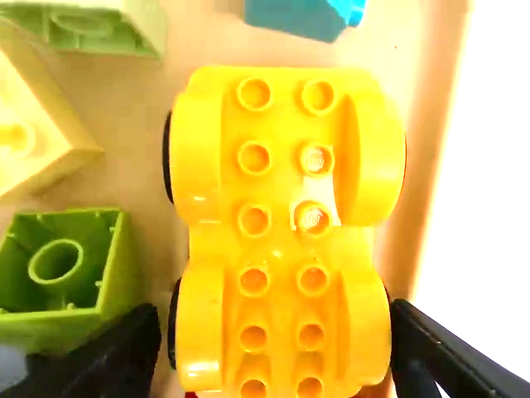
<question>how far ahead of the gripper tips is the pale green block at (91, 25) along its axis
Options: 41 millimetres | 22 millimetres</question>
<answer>22 millimetres</answer>
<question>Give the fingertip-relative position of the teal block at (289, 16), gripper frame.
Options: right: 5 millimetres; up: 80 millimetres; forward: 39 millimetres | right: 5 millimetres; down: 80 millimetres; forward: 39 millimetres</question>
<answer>right: 5 millimetres; up: 80 millimetres; forward: 39 millimetres</answer>
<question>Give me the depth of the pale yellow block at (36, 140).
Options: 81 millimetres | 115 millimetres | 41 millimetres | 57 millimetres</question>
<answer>81 millimetres</answer>
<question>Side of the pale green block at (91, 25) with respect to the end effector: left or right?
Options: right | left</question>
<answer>left</answer>
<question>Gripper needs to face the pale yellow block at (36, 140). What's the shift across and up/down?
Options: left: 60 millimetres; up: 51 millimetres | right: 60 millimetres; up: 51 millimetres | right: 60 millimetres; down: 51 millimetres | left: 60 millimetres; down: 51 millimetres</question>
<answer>left: 60 millimetres; up: 51 millimetres</answer>
